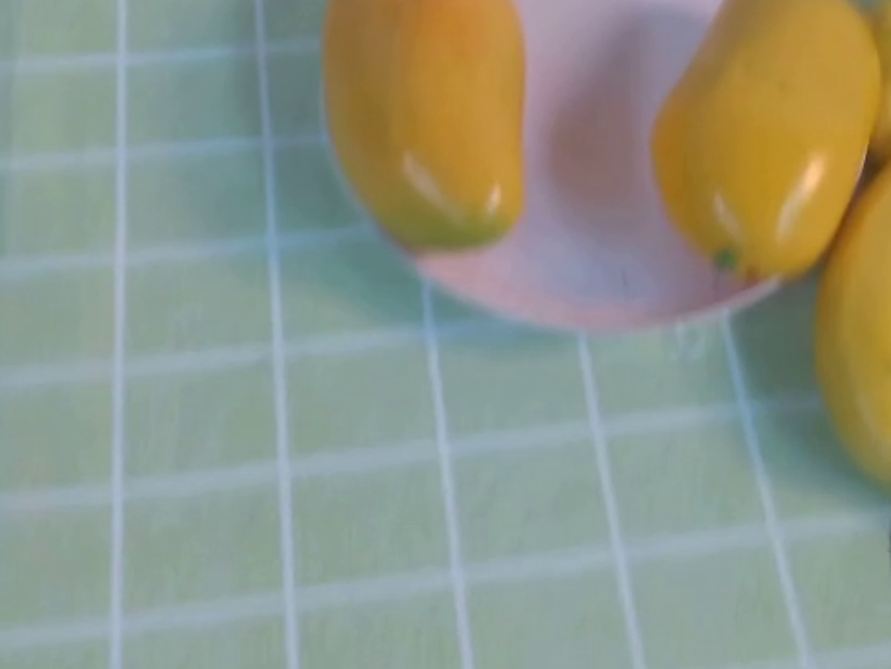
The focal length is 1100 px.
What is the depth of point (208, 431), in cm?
33.9
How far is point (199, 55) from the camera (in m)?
0.399
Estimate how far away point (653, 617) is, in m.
0.324
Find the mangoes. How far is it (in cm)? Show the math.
Position in the image: (423, 75)
Edge pixels: (325, 87), (523, 87)
Apparent size = 523 − 325 = 198 px
Actual size ≈ 6.1 cm
Depth = focal length × actual size / apparent size = 1100 × 6.1 / 198 = 33.9 cm
